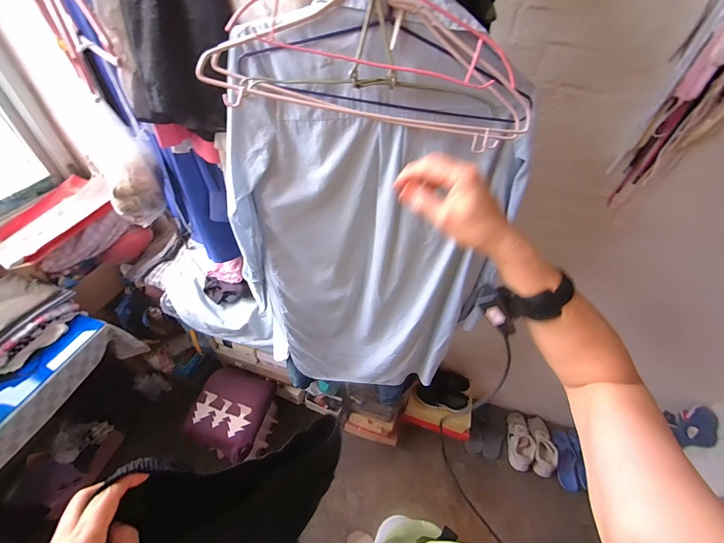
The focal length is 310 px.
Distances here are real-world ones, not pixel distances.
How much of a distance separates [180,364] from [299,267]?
1157 mm

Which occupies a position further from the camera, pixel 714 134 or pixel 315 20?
pixel 714 134

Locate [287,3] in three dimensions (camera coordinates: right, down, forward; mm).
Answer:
(-99, -356, 407)

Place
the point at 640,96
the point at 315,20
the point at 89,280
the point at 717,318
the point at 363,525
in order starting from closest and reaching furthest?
the point at 315,20
the point at 640,96
the point at 717,318
the point at 89,280
the point at 363,525

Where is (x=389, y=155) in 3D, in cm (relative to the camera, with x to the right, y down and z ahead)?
(4.4, -19.0, 50.2)

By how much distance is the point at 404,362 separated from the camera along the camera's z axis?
87.6 centimetres

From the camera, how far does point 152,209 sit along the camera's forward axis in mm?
765

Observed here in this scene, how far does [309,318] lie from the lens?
31.12 inches

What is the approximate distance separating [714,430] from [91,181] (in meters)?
2.529

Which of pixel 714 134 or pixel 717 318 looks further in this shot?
pixel 717 318

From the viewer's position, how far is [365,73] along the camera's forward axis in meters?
0.428

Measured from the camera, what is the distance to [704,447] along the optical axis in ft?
3.605

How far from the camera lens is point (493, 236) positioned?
32.9 cm

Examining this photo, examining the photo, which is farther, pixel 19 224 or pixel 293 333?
pixel 19 224

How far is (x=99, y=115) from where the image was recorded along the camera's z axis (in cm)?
117.2

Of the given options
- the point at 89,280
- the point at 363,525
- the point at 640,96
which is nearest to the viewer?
the point at 640,96

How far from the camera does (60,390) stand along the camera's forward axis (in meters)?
0.925

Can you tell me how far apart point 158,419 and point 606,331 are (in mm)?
1842

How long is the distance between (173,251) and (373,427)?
3.599 ft

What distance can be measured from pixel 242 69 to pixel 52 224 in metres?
1.032

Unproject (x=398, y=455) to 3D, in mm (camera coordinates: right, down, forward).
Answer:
(167, 842, 1402)

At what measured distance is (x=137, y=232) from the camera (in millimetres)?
1248

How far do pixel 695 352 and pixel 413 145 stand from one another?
1345mm
